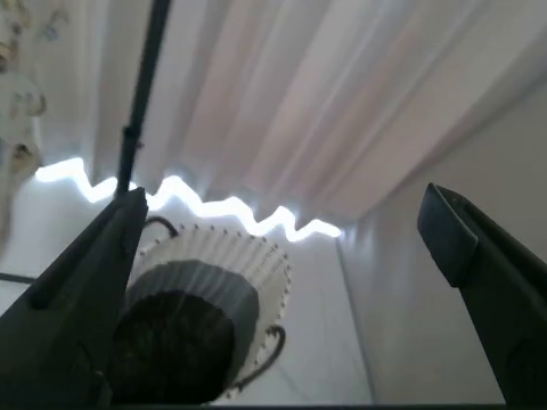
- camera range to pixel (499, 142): 111 centimetres.
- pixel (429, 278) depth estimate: 120 centimetres.
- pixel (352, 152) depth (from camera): 128 centimetres.
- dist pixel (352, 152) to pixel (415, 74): 33 centimetres.
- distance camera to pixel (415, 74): 103 centimetres.
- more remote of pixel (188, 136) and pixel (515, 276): Pixel (188, 136).
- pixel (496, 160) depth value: 111 centimetres.
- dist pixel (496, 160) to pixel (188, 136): 97 centimetres.
